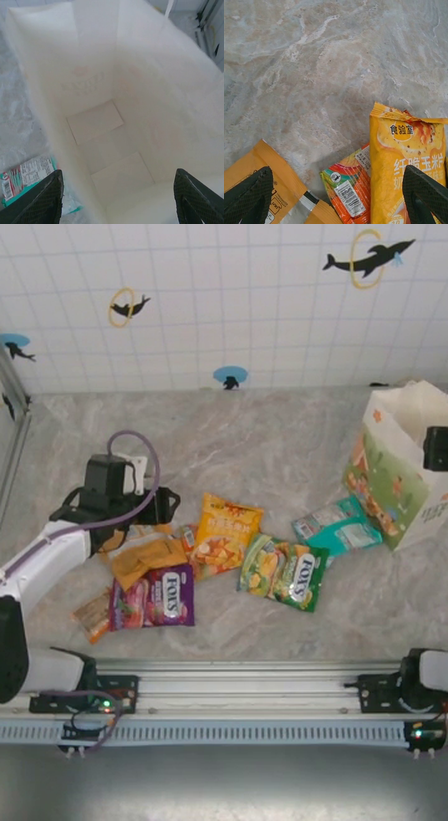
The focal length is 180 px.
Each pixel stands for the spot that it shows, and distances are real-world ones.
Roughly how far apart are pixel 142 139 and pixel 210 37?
358 mm

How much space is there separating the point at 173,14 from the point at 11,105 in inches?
19.06

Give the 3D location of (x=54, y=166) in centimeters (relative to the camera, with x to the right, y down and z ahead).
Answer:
(-10.7, 10.2, 34.1)

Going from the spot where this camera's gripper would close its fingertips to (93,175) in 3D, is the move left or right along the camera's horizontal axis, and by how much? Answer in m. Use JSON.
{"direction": "left", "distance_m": 0.042}

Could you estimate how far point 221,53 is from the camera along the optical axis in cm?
47.4

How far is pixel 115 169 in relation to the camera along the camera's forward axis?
1.211 ft

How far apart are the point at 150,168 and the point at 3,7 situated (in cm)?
56.9

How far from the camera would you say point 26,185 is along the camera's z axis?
1.084 ft

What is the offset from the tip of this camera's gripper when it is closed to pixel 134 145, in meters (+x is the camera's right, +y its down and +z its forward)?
(0.044, 0.035, 0.289)

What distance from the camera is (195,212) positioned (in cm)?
7.1

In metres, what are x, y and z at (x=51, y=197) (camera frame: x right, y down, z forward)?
(-0.026, 0.037, 0.079)

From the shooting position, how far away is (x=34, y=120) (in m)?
0.409

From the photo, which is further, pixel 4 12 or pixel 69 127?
pixel 4 12

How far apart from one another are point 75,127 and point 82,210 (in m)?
0.166

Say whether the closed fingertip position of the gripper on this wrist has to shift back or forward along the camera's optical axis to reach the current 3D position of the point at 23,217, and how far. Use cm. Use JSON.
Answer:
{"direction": "back", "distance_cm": 3.8}

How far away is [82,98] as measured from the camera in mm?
351

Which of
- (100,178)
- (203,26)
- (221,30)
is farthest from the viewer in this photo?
(203,26)

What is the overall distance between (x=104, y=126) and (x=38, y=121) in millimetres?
148

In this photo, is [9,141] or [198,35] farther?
[198,35]

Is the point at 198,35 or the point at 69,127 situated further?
the point at 198,35

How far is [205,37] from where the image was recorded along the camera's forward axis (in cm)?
48.8

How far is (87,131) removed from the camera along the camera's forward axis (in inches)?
15.60

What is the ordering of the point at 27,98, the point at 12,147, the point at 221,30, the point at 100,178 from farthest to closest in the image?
the point at 221,30 → the point at 27,98 → the point at 12,147 → the point at 100,178

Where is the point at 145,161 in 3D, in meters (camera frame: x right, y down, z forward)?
(0.068, 0.101, 0.373)

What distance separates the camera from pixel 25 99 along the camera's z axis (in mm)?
426

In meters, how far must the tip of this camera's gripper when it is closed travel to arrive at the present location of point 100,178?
0.287

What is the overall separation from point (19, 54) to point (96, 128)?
0.253m
